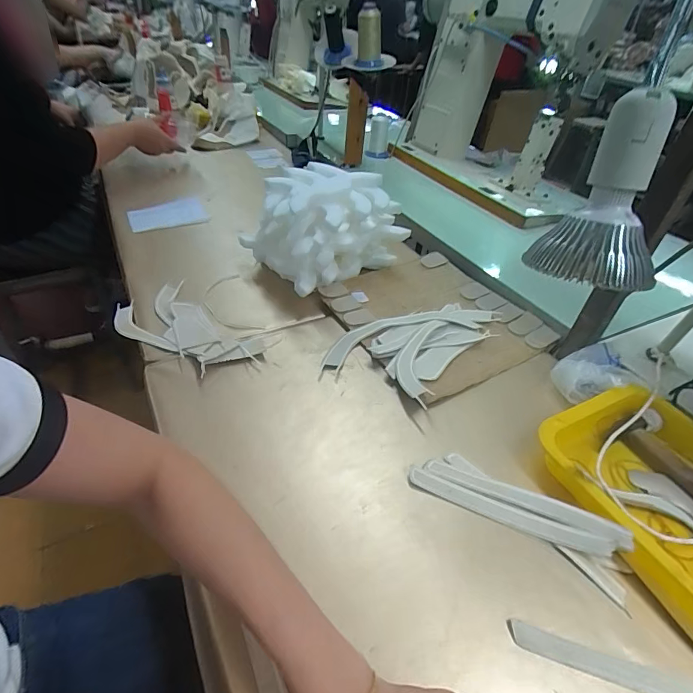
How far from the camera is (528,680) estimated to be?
0.313 m

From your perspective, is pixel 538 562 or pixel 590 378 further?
pixel 590 378

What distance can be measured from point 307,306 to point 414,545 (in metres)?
0.385

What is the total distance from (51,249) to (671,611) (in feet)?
3.954

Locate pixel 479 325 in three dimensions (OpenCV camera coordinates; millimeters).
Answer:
(203, -32, 627)

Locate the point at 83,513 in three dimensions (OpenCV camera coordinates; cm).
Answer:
(-65.8, 41.8, 102.8)

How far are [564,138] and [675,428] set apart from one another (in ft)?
2.277

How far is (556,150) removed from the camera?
3.003 ft

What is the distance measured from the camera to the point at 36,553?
998 millimetres

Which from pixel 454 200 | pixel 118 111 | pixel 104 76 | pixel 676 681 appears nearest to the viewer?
pixel 676 681

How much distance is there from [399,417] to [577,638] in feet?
0.840

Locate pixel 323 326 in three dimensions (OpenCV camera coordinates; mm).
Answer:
(-34, -30, 622)

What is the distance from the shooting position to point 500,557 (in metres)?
0.382

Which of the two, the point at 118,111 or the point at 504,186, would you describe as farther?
the point at 118,111

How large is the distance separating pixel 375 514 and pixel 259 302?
1.276 ft

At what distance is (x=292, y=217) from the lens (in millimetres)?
605

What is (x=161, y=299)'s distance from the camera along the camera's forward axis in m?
0.639

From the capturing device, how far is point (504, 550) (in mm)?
387

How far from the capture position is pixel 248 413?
0.484 m

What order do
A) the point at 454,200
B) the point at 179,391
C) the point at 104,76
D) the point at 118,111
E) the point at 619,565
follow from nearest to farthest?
the point at 619,565 < the point at 179,391 < the point at 454,200 < the point at 118,111 < the point at 104,76

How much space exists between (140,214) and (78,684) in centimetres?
78.2

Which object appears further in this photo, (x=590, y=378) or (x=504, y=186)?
(x=504, y=186)

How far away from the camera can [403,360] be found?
55.7cm
